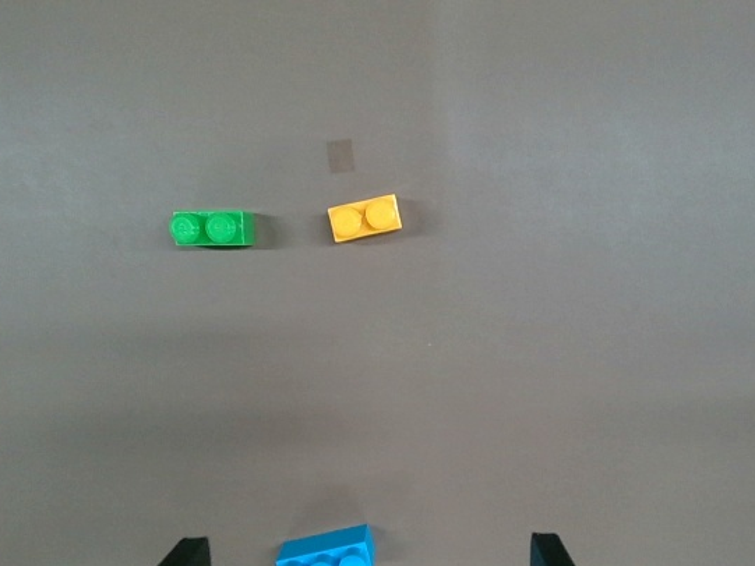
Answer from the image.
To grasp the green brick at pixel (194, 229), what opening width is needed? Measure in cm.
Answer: 3.0
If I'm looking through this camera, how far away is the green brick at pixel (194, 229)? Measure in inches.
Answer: 18.6
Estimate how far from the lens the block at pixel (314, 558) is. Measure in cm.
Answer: 54.2
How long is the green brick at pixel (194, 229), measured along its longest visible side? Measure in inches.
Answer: 2.9
